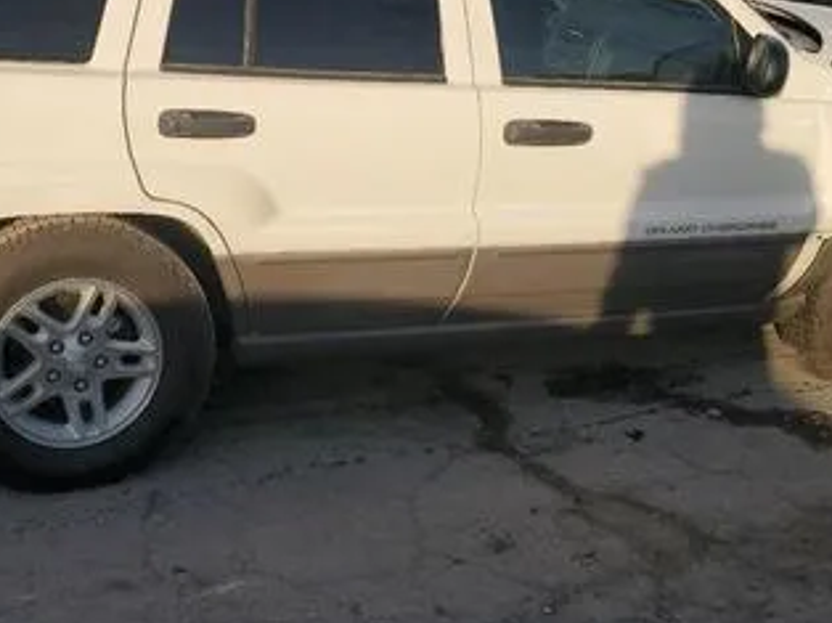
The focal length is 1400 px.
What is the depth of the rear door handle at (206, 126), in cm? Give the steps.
Endpoints: (157, 124), (256, 124)
Physical size ~ 27.7 cm
Size in the image = 256 - 157 = 99 px
Depth = focal length * physical size / size in the image = 1400 * 27.7 / 99 = 391.7 cm
